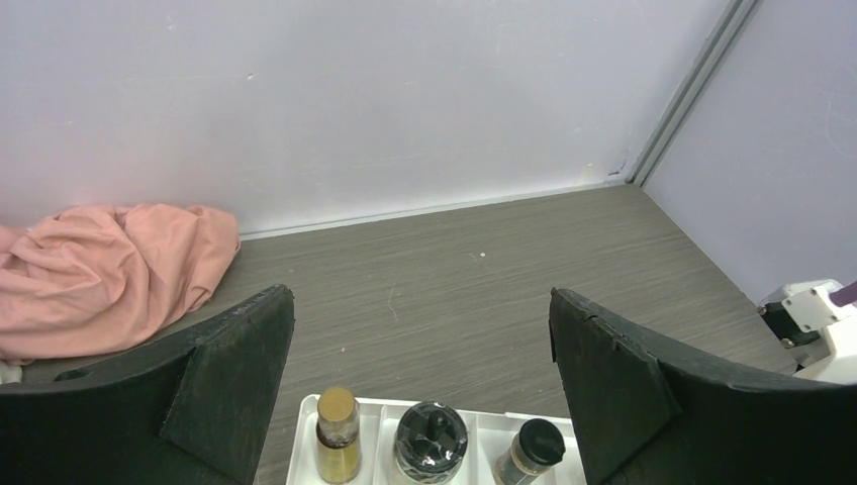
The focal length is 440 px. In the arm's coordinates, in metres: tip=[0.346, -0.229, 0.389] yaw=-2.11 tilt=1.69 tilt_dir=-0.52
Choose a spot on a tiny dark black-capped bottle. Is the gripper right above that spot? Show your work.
Tiny dark black-capped bottle: pixel (537, 450)
Going straight down, the gripper lands: below the picture
Error right in the picture ≈ 0.136 m
Error up in the picture ≈ 0.058 m
Picture right, in the arm's axes = (cos(yaw), sin(yaw)) = (cos(-2.11), sin(-2.11)) = (-0.513, -0.858)
Picture up, in the arm's axes = (-sin(yaw), cos(yaw)) = (0.858, -0.513)
Move = error right × picture right + error up × picture up = 0.136 × (-0.513, -0.858) + 0.058 × (0.858, -0.513) = (-0.020, -0.146) m
New position = tip + move = (0.346, -0.229) + (-0.020, -0.146) = (0.326, -0.375) m
Length of the move = √((-0.020)² + (-0.146)²) = 0.147 m
Lined up (within 0.02 m)? 0.147 ≥ 0.02, so no
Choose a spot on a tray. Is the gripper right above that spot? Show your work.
Tray: pixel (492, 428)
Going straight down, the gripper lands: below the picture
Error right in the picture ≈ 0.127 m
Error up in the picture ≈ 0.119 m
Picture right, in the arm's axes = (cos(yaw), sin(yaw)) = (cos(-2.11), sin(-2.11)) = (-0.513, -0.858)
Picture up, in the arm's axes = (-sin(yaw), cos(yaw)) = (0.858, -0.513)
Move = error right × picture right + error up × picture up = 0.127 × (-0.513, -0.858) + 0.119 × (0.858, -0.513) = (0.037, -0.170) m
New position = tip + move = (0.346, -0.229) + (0.037, -0.170) = (0.383, -0.399) m
Length of the move = √(0.037² + (-0.170)²) = 0.174 m
Lined up (within 0.02 m)? 0.174 ≥ 0.02, so no
